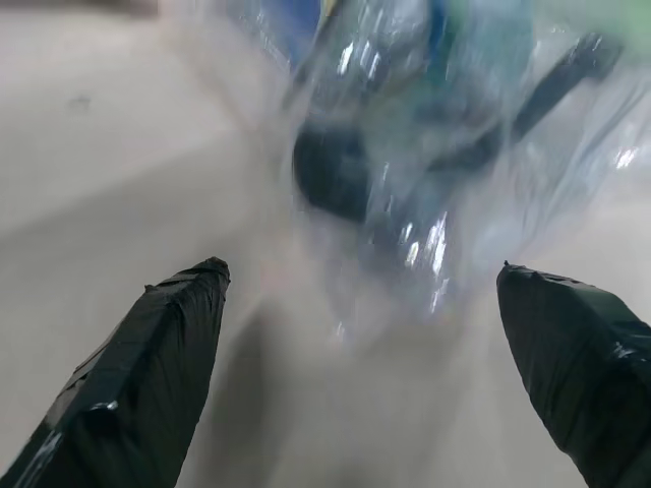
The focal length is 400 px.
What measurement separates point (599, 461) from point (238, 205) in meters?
0.12

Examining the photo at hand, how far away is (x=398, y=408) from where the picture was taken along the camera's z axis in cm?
10.9

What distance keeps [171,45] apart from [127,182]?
110mm

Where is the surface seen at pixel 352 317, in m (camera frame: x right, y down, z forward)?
(0.010, 0.023, 0.125)

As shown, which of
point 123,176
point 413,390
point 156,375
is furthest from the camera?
point 123,176

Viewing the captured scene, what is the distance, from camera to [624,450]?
0.06 metres

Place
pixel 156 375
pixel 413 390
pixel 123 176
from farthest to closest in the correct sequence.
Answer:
pixel 123 176 → pixel 413 390 → pixel 156 375

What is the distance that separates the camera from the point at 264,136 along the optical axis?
0.17m

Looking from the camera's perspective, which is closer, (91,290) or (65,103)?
(91,290)

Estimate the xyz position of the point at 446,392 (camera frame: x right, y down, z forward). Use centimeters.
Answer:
(3.5, 4.2, 11.2)

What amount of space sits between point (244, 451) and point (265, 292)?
0.153 feet

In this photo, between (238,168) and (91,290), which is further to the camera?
(238,168)

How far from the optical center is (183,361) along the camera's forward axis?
72 millimetres

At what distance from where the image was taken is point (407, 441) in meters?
0.10

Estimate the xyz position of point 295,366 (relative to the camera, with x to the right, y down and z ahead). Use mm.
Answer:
(-7, 34, 112)

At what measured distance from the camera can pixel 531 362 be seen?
0.08 m

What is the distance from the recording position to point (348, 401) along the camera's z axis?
109 millimetres

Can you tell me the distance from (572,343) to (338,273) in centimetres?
7.5

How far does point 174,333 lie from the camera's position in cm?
6.9

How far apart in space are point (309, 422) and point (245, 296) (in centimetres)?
4.2

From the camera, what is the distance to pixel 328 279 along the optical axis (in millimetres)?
133
